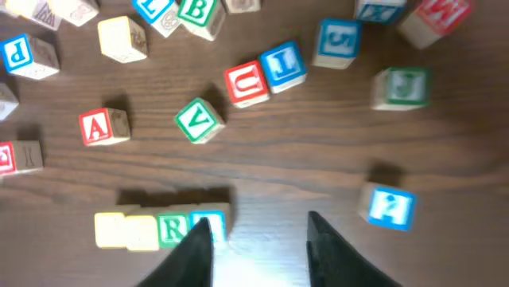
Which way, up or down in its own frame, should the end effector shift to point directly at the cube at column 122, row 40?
Up.
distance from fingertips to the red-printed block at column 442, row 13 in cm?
Around 22.5 cm.
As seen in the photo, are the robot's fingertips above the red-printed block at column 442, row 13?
No.
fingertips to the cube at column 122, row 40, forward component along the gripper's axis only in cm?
Around 17.7 cm.
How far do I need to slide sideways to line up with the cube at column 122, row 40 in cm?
Left: 11.8 cm.
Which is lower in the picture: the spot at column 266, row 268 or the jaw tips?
The spot at column 266, row 268.
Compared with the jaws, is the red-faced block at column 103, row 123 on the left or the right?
Left.
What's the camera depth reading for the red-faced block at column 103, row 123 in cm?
Around 23.4 cm.
